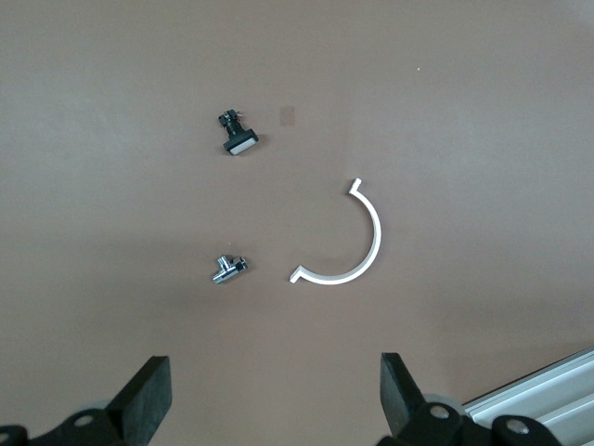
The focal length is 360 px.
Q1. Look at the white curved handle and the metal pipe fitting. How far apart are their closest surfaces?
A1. about 7.0 cm

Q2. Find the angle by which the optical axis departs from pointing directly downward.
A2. about 6 deg

